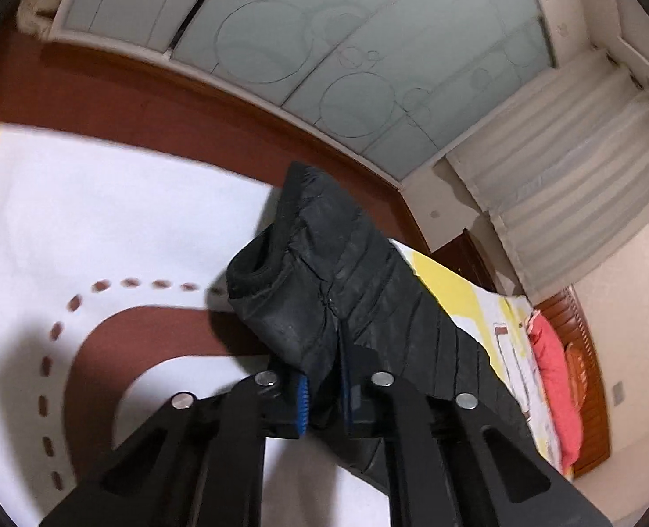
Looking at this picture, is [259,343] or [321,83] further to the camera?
[321,83]

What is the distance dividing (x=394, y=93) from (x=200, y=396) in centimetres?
182.7

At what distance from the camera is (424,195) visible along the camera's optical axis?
6.846ft

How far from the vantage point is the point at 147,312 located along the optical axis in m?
0.077

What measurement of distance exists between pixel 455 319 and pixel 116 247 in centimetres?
30.6

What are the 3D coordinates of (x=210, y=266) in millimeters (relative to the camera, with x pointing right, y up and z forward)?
(-45, -1, 101)

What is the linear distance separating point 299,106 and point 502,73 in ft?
5.158

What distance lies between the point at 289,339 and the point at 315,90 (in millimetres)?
1604

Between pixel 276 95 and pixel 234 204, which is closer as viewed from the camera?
pixel 234 204

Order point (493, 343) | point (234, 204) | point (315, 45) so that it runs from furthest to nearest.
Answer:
1. point (315, 45)
2. point (493, 343)
3. point (234, 204)

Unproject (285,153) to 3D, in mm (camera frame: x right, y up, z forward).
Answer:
(-224, 621, 1426)

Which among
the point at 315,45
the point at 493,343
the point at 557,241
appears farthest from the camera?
the point at 557,241

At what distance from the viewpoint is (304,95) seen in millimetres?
1334

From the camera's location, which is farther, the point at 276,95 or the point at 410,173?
the point at 410,173

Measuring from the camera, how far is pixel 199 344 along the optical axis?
8.5 cm

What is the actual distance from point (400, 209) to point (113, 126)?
2.115m

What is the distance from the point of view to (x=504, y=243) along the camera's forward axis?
1.480 meters

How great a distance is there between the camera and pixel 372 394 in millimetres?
75

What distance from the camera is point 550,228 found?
127.0 centimetres

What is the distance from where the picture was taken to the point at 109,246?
7.4cm

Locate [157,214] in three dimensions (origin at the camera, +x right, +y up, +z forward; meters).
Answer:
(-0.067, 0.020, 0.092)

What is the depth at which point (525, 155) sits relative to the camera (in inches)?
56.38

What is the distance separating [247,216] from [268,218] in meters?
0.012
